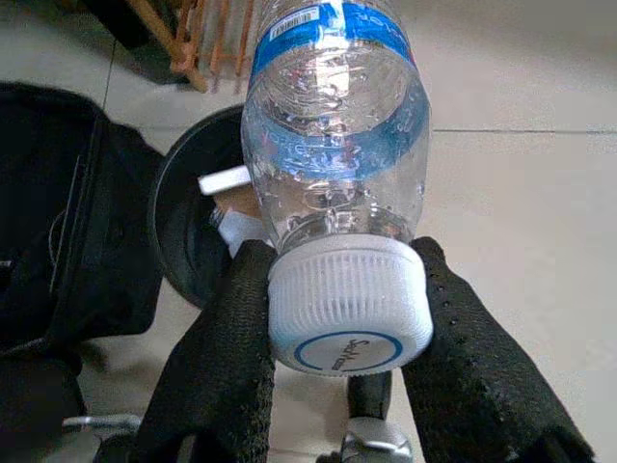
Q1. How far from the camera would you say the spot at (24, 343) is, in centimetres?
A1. around 44.1 centimetres

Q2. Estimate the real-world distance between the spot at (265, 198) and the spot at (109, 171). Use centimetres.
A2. around 47.2 centimetres

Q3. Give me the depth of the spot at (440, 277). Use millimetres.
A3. around 79 millimetres

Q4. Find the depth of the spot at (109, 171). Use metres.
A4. around 0.504 metres

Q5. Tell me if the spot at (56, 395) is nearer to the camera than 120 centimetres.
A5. yes

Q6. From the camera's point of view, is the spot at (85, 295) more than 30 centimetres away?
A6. yes

